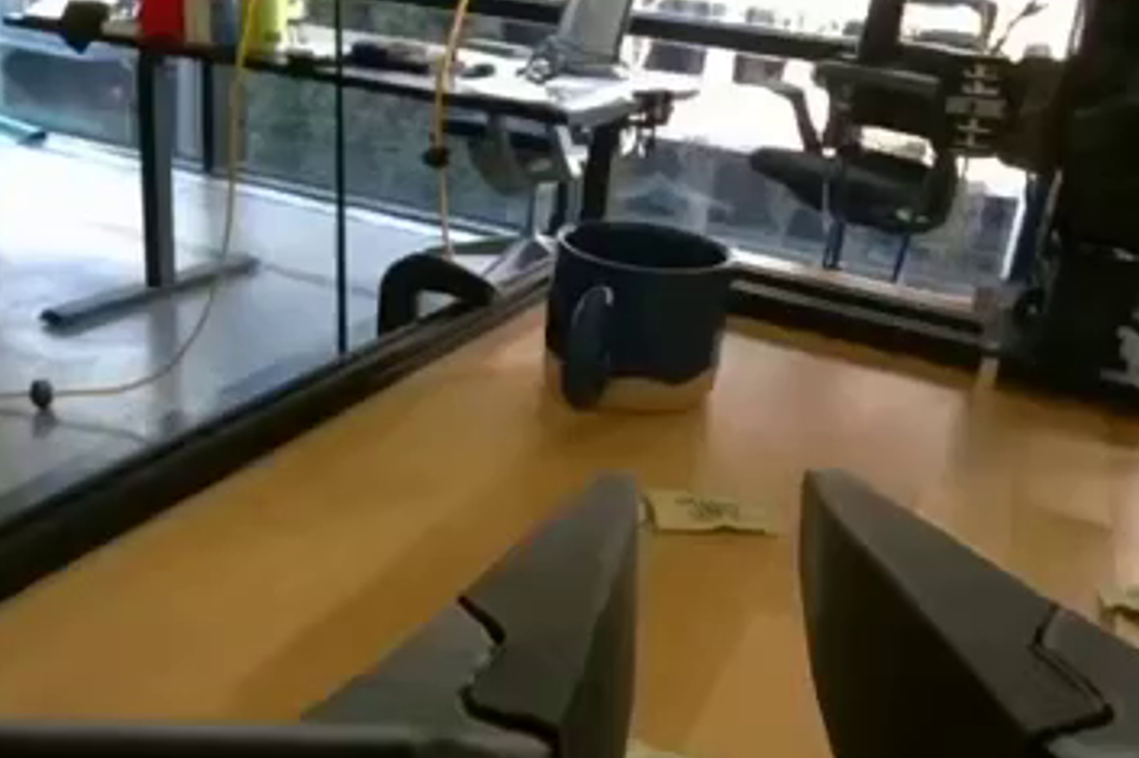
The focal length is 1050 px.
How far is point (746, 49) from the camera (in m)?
3.24
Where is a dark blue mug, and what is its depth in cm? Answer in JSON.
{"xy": [637, 298], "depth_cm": 56.5}
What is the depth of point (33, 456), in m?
2.23
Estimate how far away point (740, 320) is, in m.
0.78
